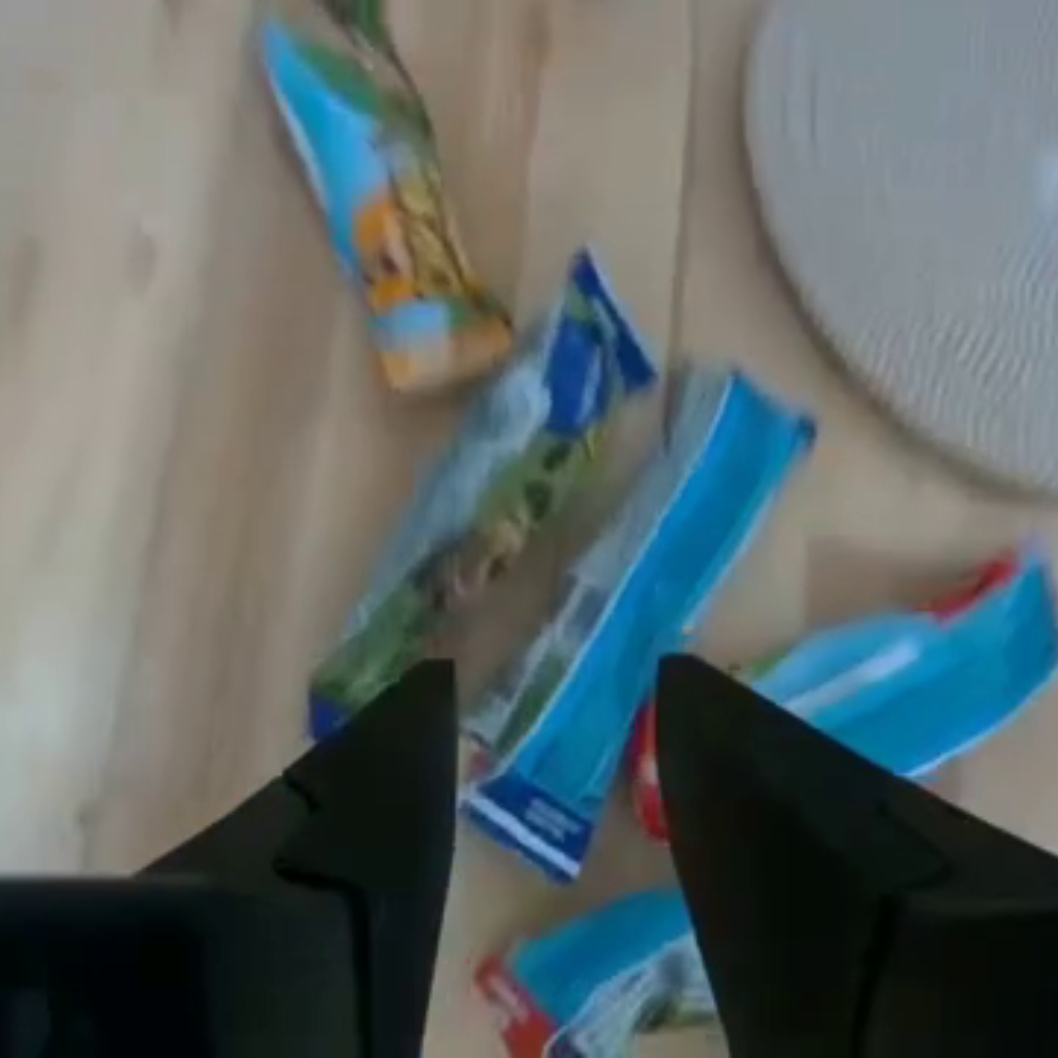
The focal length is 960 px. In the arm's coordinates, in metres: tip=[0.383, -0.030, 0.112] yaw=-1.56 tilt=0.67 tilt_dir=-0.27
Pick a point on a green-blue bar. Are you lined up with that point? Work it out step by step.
Green-blue bar: pixel (477, 551)
Spot straight below the gripper: (417, 763)
Error right in the image ~ 0.008 m
Error up in the image ~ 0.044 m
Image right, in the arm's axes = (cos(yaw), sin(yaw)) = (cos(-1.56), sin(-1.56)) = (0.011, -1.000)
Image up, in the arm's axes = (-sin(yaw), cos(yaw)) = (1.000, 0.011)
Move = error right * image right + error up * image up = 0.008 * (0.011, -1.000) + 0.044 * (1.000, 0.011) = (0.044, -0.008) m
Goal = tip + move = (0.383, -0.030) + (0.044, -0.008) = (0.427, -0.038) m
Distance to move = sqrt(0.044**2 + (-0.008)**2) = 0.045 m
Lined up (within 0.02 m)? 0.045 >= 0.02, so no
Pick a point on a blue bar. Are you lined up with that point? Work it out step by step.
Blue bar: pixel (642, 612)
Spot straight below the gripper: (417, 763)
Error right in the image ~ 0.048 m
Error up in the image ~ 0.033 m
Image right, in the arm's axes = (cos(yaw), sin(yaw)) = (cos(-1.56), sin(-1.56)) = (0.011, -1.000)
Image up, in the arm's axes = (-sin(yaw), cos(yaw)) = (1.000, 0.011)
Move = error right * image right + error up * image up = 0.048 * (0.011, -1.000) + 0.033 * (1.000, 0.011) = (0.034, -0.048) m
Goal = tip + move = (0.383, -0.030) + (0.034, -0.048) = (0.417, -0.078) m
Distance to move = sqrt(0.034**2 + (-0.048)**2) = 0.059 m
Lined up (within 0.02 m)? 0.059 >= 0.02, so no
